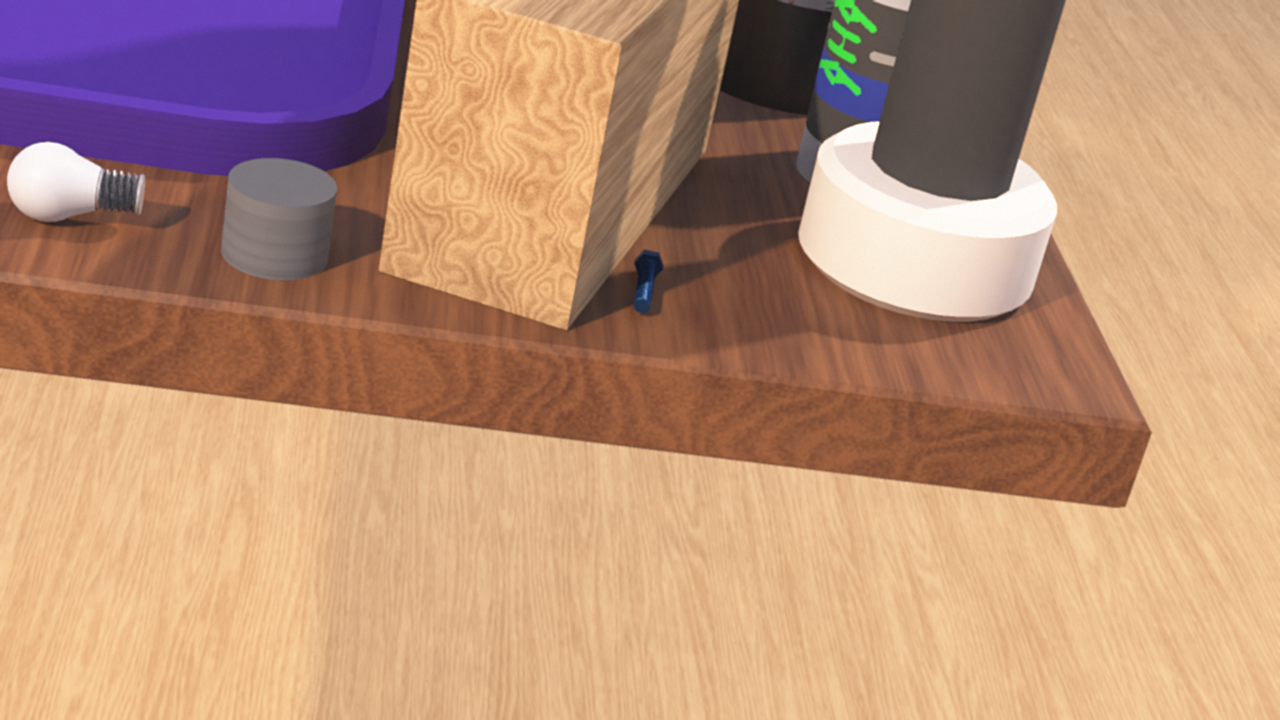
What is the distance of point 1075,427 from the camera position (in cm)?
61.4

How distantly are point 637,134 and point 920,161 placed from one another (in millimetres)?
89

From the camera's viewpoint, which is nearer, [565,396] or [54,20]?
[565,396]

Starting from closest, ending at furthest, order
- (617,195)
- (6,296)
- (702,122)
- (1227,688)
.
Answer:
(6,296) → (617,195) → (702,122) → (1227,688)

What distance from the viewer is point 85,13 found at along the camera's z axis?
0.724m

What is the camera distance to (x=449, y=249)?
599 mm

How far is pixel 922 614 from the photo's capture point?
5.963ft

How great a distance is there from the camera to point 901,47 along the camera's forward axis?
2.096 feet

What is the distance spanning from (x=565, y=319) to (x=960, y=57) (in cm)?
13.9

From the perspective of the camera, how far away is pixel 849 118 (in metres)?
0.703

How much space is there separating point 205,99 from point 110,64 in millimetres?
36

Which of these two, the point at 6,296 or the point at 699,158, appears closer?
the point at 6,296

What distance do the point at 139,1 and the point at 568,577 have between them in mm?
1077

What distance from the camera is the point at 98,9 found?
729mm

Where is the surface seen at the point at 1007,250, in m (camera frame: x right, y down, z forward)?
(0.109, -0.033, 0.638)

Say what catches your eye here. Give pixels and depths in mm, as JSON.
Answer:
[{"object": "bulb", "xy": [69, 185], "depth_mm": 588}, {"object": "bolt", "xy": [646, 278], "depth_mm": 623}]

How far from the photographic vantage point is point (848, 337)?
2.061 feet

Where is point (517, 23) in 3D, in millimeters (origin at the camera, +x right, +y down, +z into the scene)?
(-32, -88, 564)
